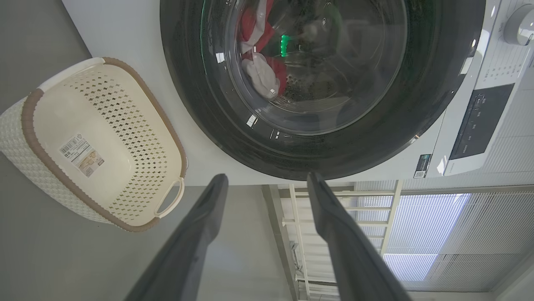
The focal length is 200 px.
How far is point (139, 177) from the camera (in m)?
0.493
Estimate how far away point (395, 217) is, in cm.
162.5
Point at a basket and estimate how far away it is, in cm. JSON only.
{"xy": [89, 141], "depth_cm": 41.7}
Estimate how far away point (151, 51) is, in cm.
38.5
